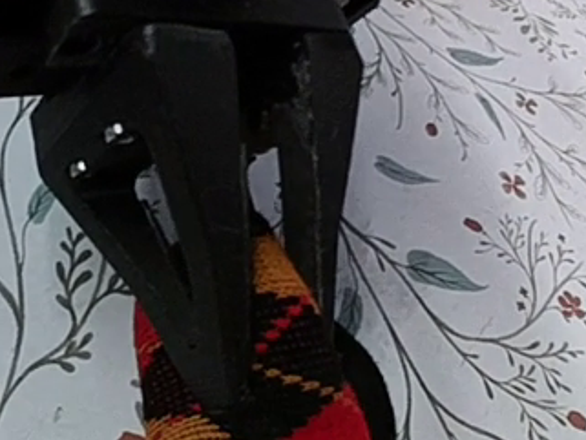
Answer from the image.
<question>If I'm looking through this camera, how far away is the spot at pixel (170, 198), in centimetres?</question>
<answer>12 cm, roughly.</answer>
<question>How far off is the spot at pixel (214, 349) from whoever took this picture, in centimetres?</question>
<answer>12 cm from the camera.</answer>
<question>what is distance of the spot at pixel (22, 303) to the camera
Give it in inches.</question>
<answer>I'd say 7 in.</answer>
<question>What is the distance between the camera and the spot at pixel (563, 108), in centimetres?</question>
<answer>About 30 cm from the camera.</answer>
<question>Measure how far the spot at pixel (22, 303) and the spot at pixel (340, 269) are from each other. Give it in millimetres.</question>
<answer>Best guess: 103 mm.</answer>
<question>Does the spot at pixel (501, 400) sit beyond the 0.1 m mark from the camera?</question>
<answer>yes</answer>
